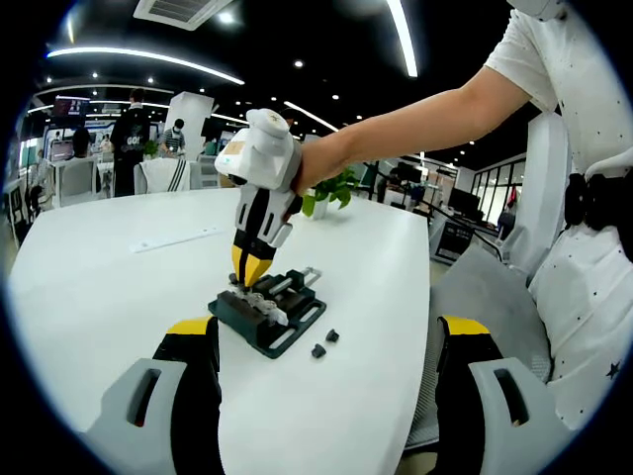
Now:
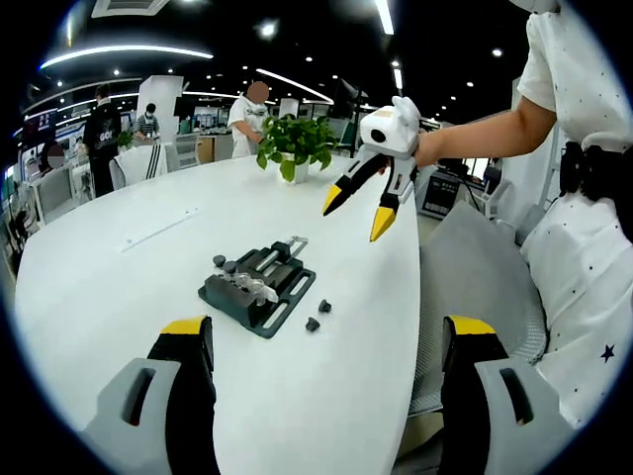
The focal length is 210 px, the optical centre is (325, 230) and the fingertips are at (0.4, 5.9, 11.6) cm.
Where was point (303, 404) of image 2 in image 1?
[301, 423]
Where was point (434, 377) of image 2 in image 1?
[432, 414]
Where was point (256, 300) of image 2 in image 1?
[266, 320]
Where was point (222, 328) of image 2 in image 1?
[228, 342]
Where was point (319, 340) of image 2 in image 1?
[324, 366]
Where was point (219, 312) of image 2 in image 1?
[227, 327]
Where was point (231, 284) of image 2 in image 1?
[243, 302]
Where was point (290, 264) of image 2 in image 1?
[302, 293]
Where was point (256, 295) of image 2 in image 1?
[266, 316]
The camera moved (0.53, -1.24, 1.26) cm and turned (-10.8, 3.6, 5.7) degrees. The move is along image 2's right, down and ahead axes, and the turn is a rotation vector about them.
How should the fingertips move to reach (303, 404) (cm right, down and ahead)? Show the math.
Same point in image 1: (301, 423)
Lens distortion: too large to triangulate
Estimated depth ≈ 15.9 cm
Right of the camera ≈ -2.3 cm
Down from the camera ≈ 17.7 cm
From the fingertips = (right, down, depth) - fingertips = (-2.3, 17.7, 15.9) - (0.4, 5.9, 11.6) = (-2.7, 11.8, 4.3) cm
Between the fingers? no
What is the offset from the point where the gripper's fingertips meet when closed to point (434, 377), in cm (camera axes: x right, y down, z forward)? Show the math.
Same point in image 1: (432, 414)
Lens distortion: too large to triangulate
Estimated depth ≈ 18.4 cm
Right of the camera ≈ 13.4 cm
Down from the camera ≈ 18.0 cm
From the fingertips = (right, down, depth) - fingertips = (13.4, 18.0, 18.4) - (0.4, 5.9, 11.6) = (13.0, 12.1, 6.8) cm
Between the fingers? no
